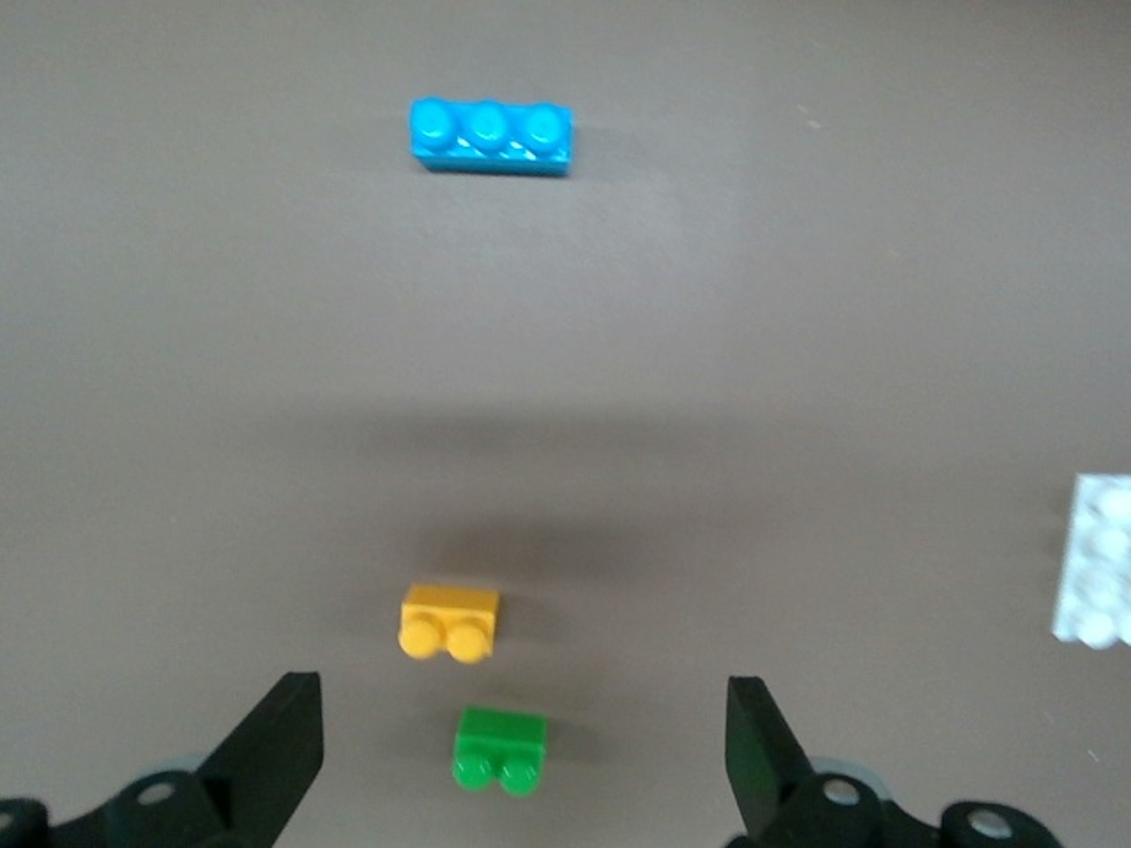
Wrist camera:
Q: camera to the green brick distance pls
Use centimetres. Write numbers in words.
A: forty-eight centimetres
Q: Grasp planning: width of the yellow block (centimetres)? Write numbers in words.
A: six centimetres
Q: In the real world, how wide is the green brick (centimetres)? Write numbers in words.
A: six centimetres
